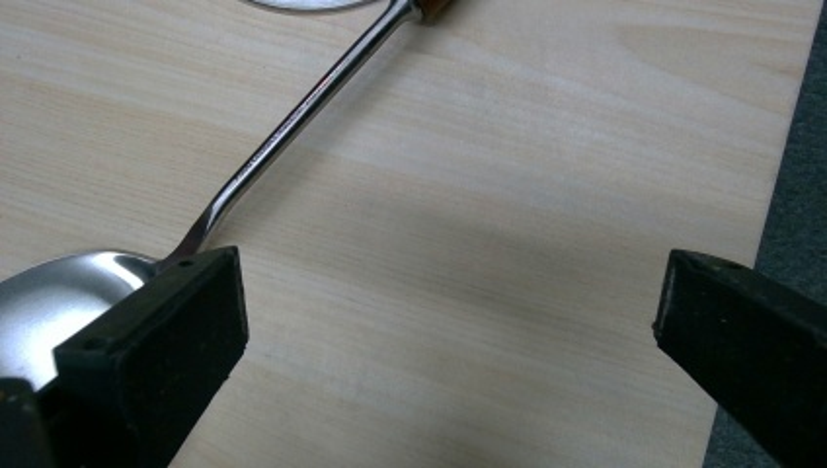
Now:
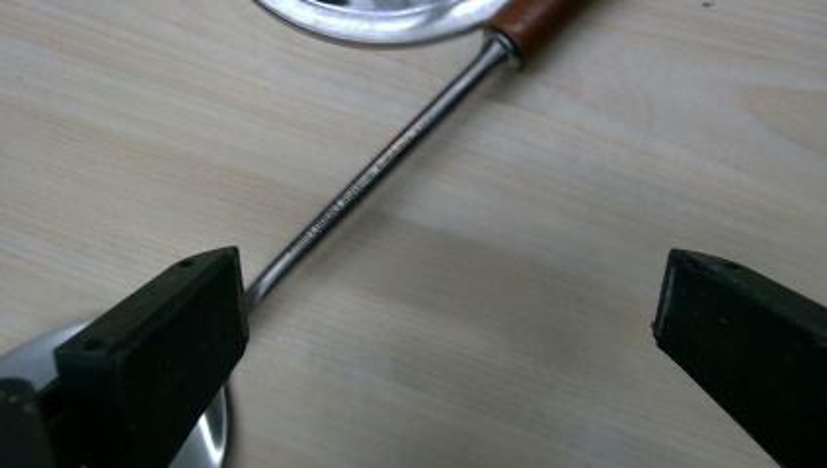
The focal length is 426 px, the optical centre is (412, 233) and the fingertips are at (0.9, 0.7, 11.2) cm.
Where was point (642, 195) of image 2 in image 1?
[538, 122]
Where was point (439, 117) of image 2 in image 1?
[357, 61]
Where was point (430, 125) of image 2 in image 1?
[349, 67]
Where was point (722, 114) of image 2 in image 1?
[602, 50]
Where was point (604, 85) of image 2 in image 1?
[503, 32]
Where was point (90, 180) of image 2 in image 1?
[77, 139]
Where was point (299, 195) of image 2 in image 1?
[250, 141]
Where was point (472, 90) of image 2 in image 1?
[384, 38]
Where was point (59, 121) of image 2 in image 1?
[51, 91]
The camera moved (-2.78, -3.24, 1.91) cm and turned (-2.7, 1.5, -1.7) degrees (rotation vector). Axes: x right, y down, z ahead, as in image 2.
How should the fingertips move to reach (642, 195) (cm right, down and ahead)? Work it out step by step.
Same point in image 1: (538, 122)
Lens distortion: small
With the camera's turn undone = (538, 122) rotated by (2.7, -1.5, 1.7) degrees = (531, 105)
Shift in x = 531 - 642 = -111 px
Pixels from centre = 531 - 412 = 119 px
Depth = (focal length × move right - pixels from centre × move ahead) / shift = (426 × (-2.78) - 119 × 1.91) / (-111) = (-1184.28 - 227.29) / (-111) = -1411.57 / (-111) = 12.7 cm
Right of the camera = (x - centre x) × depth / focal length = (642 - 412) × 12.7 / 426 = 6.9 cm
Down from the camera = (y - centre y) × depth / focal length = (195 - 233) × 12.7 / 426 = -1.1 cm
From the fingertips = (right, down, depth) - fingertips = (6.9, -1.1, 12.7) - (0.9, 0.7, 11.2) = (6.0, -1.8, 1.5) cm
Is that point where the fingertips would close? no
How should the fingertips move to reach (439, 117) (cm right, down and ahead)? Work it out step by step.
Same point in image 1: (357, 61)
Lens distortion: small
With the camera's turn undone = (357, 61) rotated by (2.7, -1.5, 1.7) degrees = (350, 35)
Shift in x = 350 - 439 = -89 px
Pixels from centre = 350 - 412 = -62 px
Depth = (focal length × move right - pixels from centre × move ahead) / shift = (426 × (-2.78) - (-62) × 1.91) / (-89) = (-1184.28 - (-118.42)) / (-89) = -1065.86 / (-89) = 12.0 cm
Right of the camera = (x - centre x) × depth / focal length = (439 - 412) × 12.0 / 426 = 0.8 cm
Down from the camera = (y - centre y) × depth / focal length = (117 - 233) × 12.0 / 426 = -3.3 cm
From the fingertips = (right, down, depth) - fingertips = (0.8, -3.3, 12.0) - (0.9, 0.7, 11.2) = (-0.1, -4.0, 0.8) cm
Is that point where the fingertips would close? no
